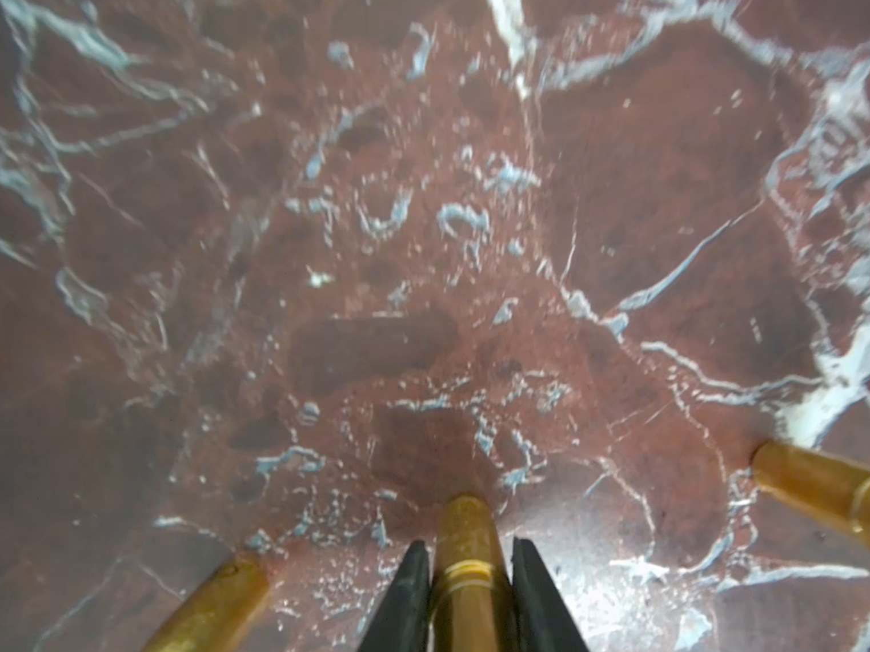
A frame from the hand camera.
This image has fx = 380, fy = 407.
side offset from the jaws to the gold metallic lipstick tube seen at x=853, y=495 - right 3.9in
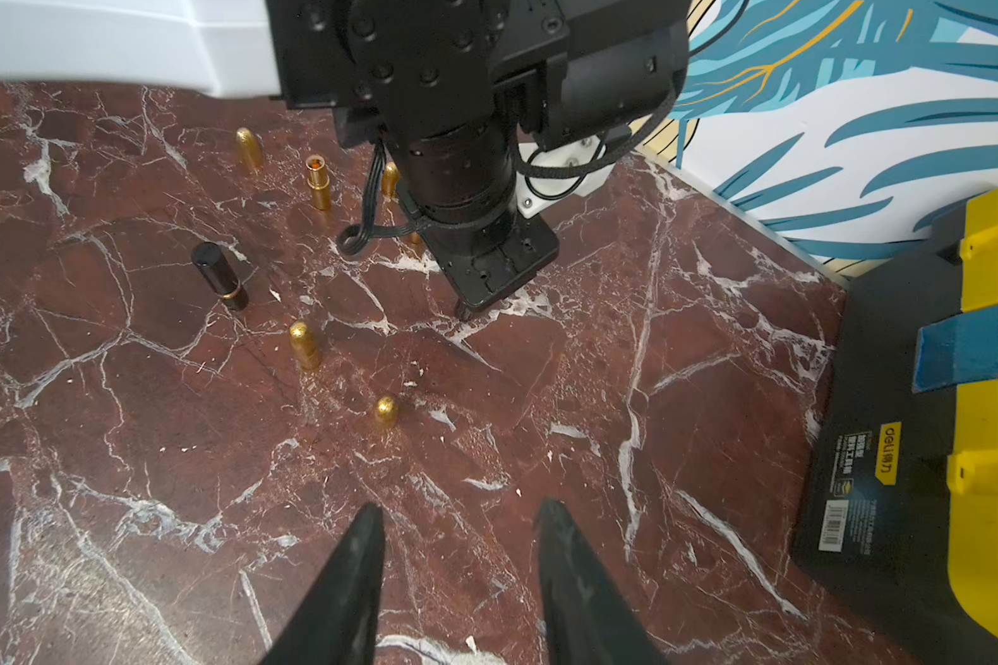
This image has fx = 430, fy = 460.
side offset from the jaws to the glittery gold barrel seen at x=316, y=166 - left 5.3in
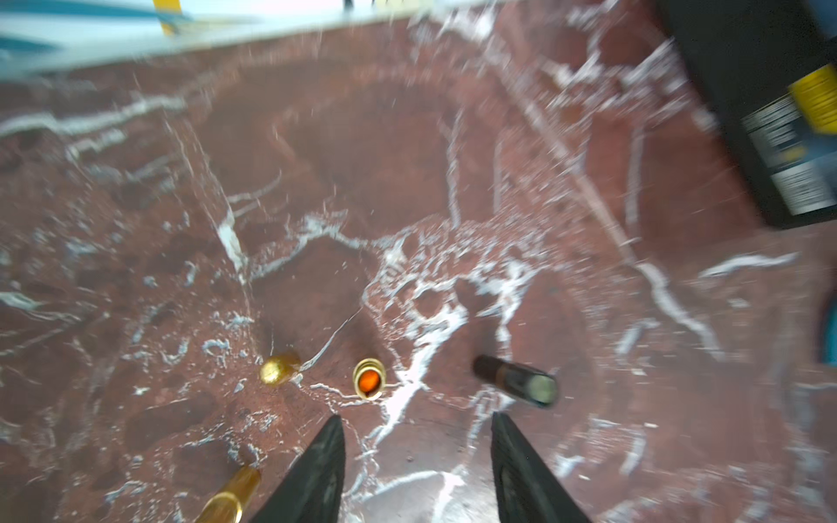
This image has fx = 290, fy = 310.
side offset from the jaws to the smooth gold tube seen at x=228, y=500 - left 4.0in
